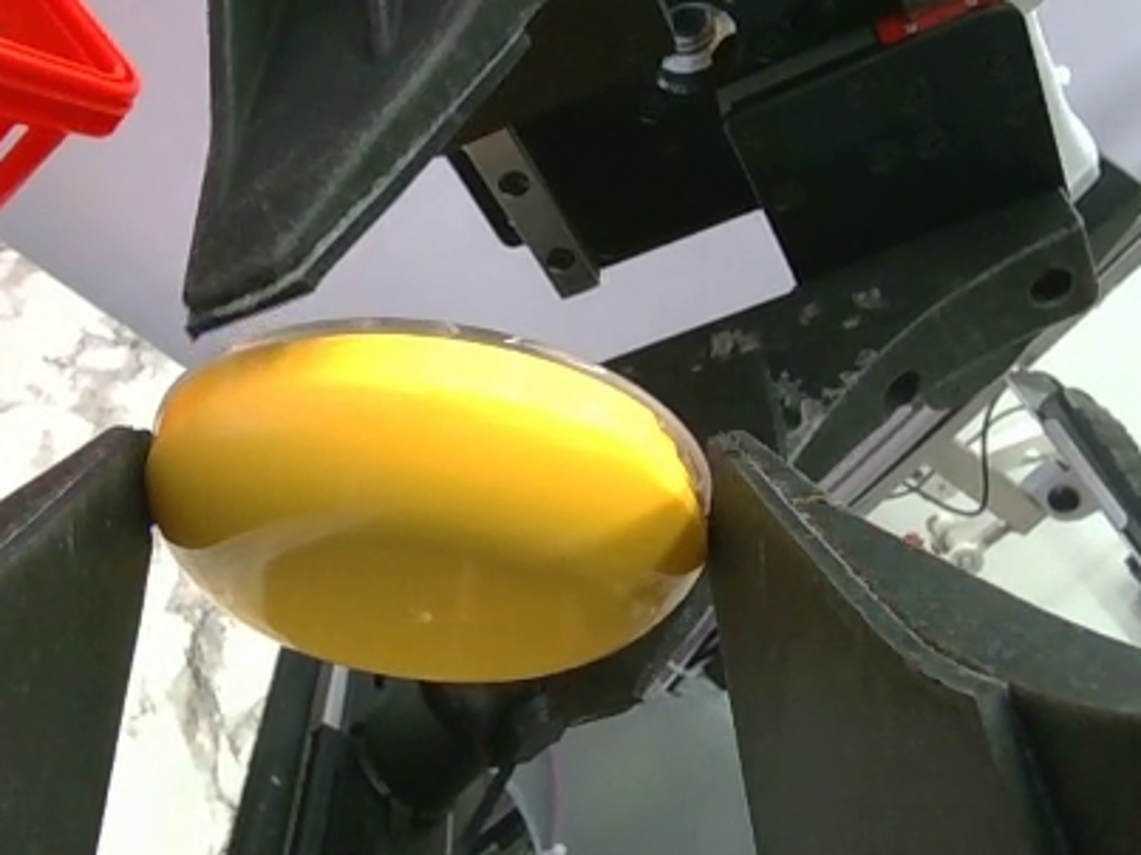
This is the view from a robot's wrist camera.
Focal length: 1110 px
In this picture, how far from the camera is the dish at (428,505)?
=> Roughly 11.7 centimetres.
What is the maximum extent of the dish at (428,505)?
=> Roughly 6.6 centimetres.
